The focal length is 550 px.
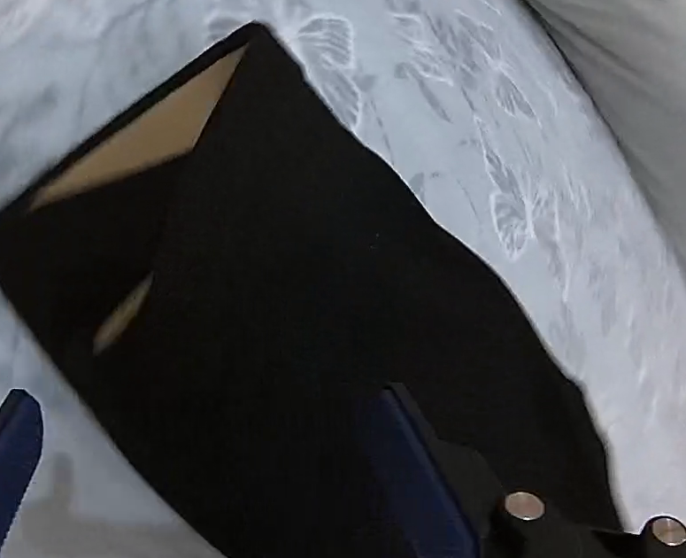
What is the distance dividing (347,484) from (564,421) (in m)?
0.224

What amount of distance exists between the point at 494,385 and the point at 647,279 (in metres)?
0.532

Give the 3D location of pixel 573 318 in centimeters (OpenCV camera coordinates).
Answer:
(20.7, 3.5, 45.8)

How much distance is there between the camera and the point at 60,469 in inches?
5.95

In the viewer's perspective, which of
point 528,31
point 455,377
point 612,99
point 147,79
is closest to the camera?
point 147,79

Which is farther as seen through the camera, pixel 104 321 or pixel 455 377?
pixel 455 377

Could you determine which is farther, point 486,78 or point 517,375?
point 486,78

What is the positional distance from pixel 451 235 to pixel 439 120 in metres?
0.110

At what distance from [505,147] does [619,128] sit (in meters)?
0.537

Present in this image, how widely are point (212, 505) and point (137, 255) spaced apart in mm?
95

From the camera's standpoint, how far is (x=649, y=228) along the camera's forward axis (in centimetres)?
84.3

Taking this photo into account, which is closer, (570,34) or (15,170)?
(15,170)

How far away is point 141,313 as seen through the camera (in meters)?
0.182

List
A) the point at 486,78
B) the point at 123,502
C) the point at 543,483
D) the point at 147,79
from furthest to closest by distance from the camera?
the point at 486,78 → the point at 543,483 → the point at 147,79 → the point at 123,502

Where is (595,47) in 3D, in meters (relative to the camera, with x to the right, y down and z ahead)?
(0.431, -0.358, 0.771)

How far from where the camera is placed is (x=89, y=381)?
0.164 m

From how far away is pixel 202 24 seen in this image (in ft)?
0.852

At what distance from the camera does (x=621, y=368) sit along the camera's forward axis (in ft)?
1.709

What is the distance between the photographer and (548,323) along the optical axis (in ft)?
1.368

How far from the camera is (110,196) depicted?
0.609 ft

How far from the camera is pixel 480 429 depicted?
0.307 meters

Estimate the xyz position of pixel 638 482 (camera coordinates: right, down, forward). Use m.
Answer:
(0.322, 0.208, 0.489)

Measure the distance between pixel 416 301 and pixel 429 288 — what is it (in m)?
0.016
